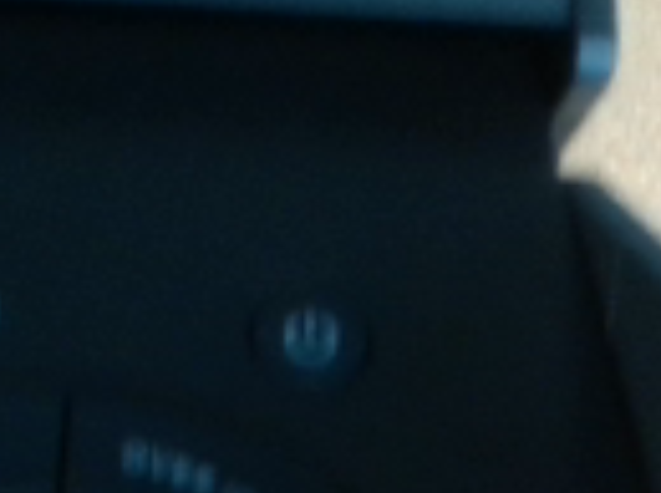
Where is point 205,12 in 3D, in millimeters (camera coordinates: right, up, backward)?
(-14, 27, -178)

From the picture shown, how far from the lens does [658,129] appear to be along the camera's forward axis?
52.1 centimetres

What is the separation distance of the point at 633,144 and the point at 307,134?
0.36 metres

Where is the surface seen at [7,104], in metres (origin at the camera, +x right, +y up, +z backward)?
(-0.035, 0.016, -0.168)

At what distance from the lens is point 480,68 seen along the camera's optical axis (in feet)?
0.60

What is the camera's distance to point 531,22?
181 mm

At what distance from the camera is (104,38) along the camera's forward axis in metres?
0.18

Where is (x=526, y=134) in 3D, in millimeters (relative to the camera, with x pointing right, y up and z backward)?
(22, 12, -174)

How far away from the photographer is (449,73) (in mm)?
180

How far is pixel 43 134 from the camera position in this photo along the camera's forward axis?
0.540ft

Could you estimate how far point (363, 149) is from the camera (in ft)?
0.56

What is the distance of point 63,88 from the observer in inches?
6.72

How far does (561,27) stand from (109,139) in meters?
0.06

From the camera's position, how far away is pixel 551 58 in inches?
7.20
